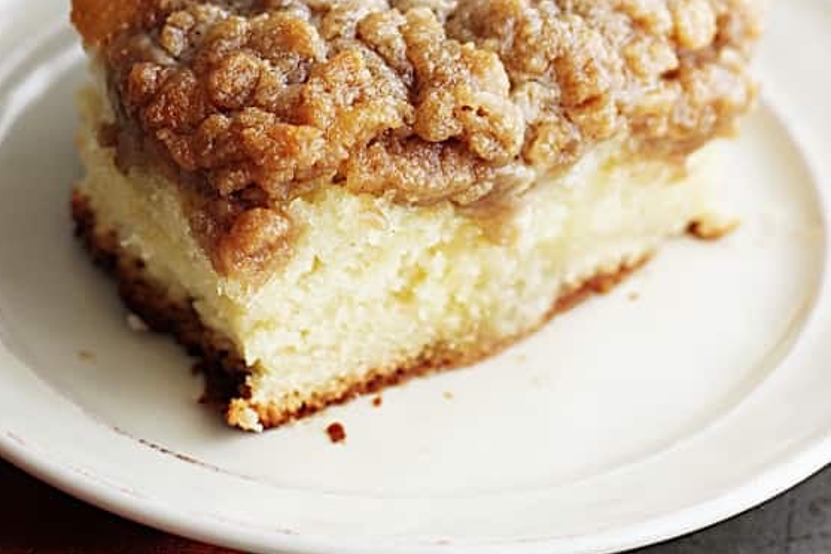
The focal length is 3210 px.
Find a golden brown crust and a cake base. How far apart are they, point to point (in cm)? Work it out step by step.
Golden brown crust: pixel (405, 11), depth: about 41.5 cm
Cake base: pixel (381, 270), depth: about 41.2 cm
Difference across the image: about 3.3 cm
Depth difference = 41.5 - 41.2 = 0.3 cm
Straight-line distance = sqrt(difference across the image^2 + depth difference^2) = sqrt(3.3^2 + 0.3^2) = 3.3 cm
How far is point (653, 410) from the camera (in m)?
0.415
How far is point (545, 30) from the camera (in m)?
0.414
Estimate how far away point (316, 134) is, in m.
0.397
